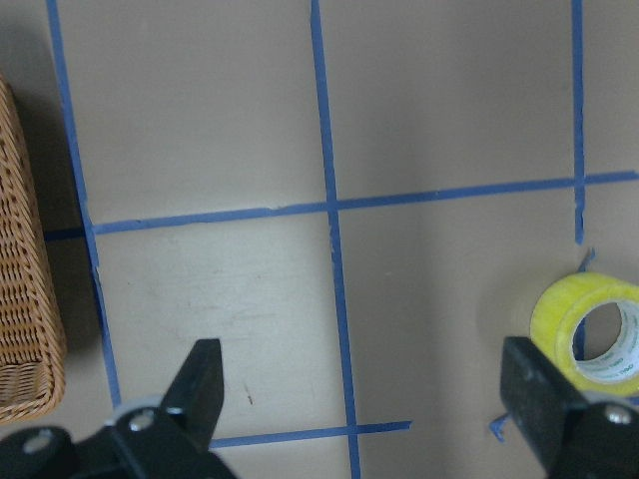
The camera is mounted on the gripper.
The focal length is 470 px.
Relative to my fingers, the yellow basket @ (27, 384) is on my left.
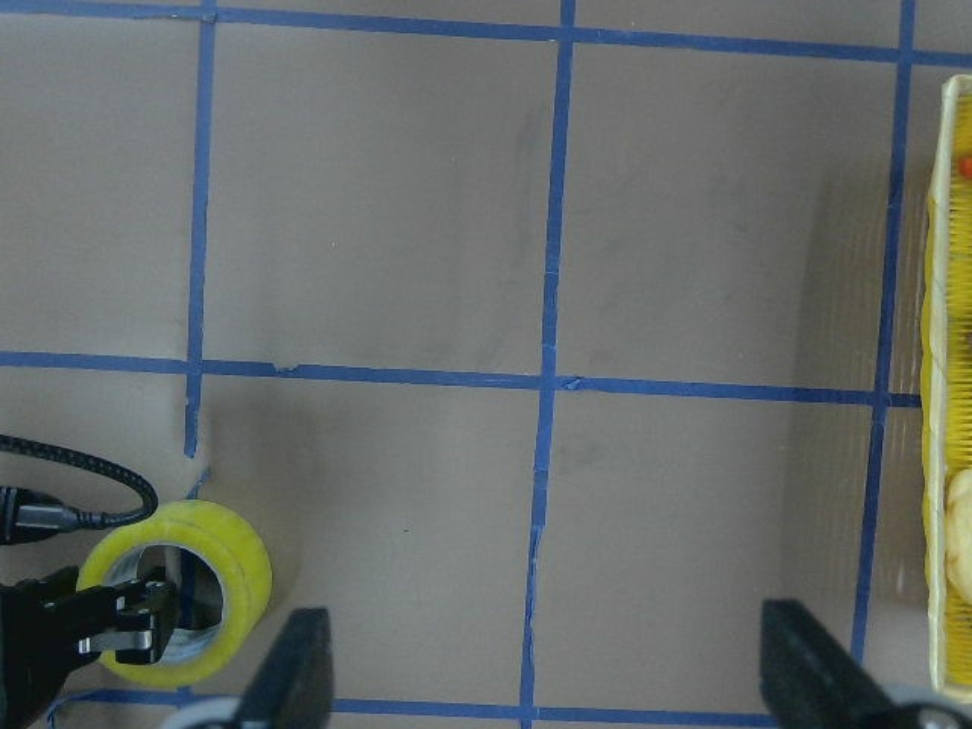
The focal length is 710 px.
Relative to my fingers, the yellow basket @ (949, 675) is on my right.
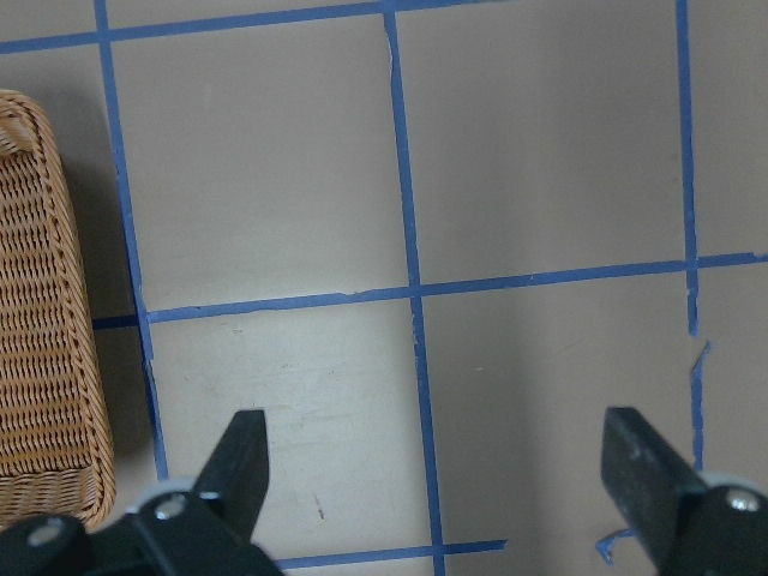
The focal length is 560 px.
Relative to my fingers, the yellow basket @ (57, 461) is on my left.
